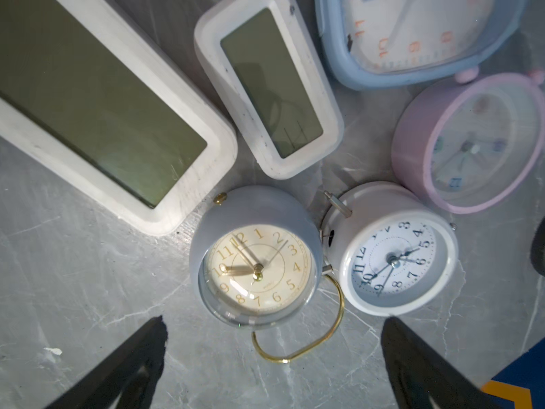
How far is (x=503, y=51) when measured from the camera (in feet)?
0.516

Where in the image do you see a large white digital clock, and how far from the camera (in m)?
(89, 105), 0.100 m

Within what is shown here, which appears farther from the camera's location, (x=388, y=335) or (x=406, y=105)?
(x=406, y=105)

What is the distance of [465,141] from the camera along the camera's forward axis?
153mm

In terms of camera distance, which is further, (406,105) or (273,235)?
(406,105)

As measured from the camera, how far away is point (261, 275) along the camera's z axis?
0.467ft

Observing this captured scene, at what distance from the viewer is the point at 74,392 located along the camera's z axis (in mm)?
62

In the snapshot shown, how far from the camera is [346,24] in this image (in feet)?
0.367

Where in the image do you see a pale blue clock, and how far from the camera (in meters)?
(415, 36), 0.116 meters

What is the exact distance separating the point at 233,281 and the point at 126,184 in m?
0.079

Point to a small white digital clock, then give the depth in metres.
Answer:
[268,92], 0.121 metres

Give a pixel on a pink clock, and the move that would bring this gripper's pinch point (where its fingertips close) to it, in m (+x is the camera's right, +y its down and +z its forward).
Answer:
[466,141], offset (0.131, -0.089, 0.057)

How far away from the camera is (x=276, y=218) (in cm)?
13.4

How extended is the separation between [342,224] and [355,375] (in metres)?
0.208

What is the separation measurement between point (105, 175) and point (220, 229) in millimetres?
61

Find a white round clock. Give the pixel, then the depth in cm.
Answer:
(392,255), 16.0 cm

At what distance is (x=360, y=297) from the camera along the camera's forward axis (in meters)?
0.165

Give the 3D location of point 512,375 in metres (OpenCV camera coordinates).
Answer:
(0.366, 0.242, 0.350)

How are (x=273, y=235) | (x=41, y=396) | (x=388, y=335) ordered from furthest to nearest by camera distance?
(x=41, y=396) → (x=273, y=235) → (x=388, y=335)

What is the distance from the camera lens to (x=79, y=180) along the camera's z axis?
0.110 meters

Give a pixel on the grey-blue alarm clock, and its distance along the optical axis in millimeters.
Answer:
(258,261), 142 millimeters

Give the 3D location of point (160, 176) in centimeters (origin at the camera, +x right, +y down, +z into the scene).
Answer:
(-5.6, -1.3, 11.4)

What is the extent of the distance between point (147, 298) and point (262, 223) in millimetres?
134
